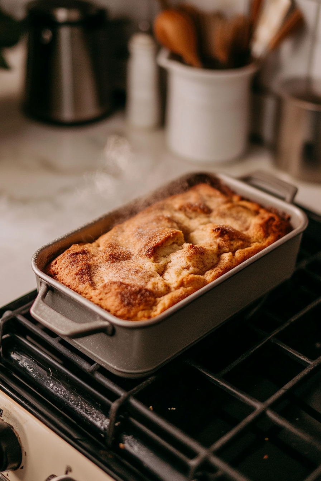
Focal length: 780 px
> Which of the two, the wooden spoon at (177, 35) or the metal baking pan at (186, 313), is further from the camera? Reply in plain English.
The wooden spoon sits farther back.
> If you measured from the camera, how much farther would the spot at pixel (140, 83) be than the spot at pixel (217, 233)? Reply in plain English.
It's 35.4 centimetres farther away.
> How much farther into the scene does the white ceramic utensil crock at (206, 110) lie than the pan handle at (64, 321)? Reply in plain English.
35.6 centimetres more distance.
